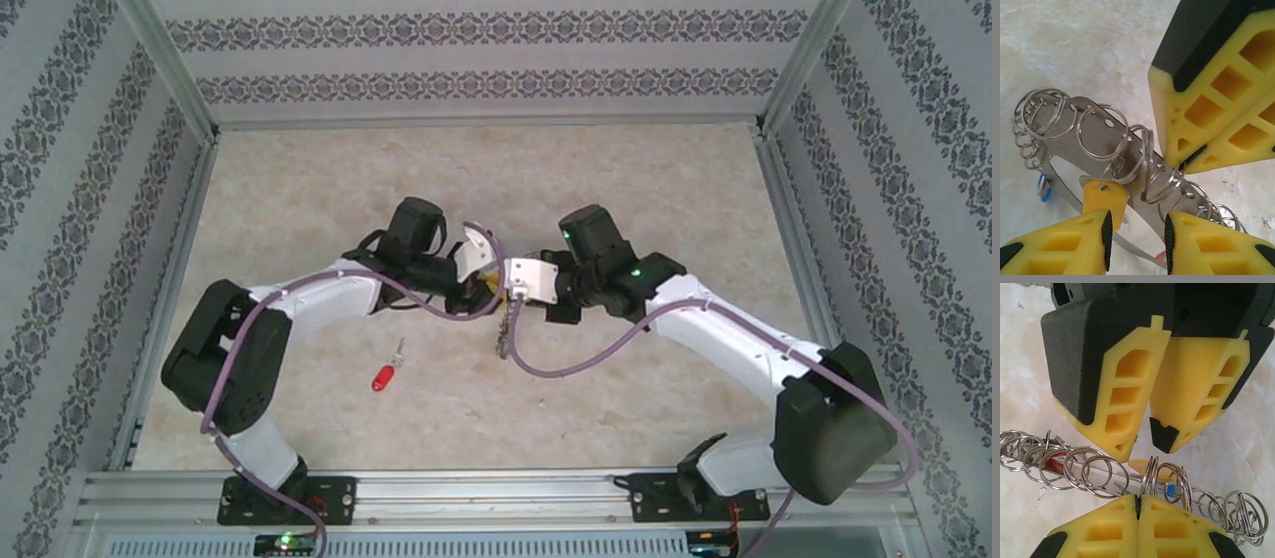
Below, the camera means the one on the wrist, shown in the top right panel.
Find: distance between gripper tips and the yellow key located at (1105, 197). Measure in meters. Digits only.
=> 0.026
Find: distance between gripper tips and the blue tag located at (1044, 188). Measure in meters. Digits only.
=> 0.147
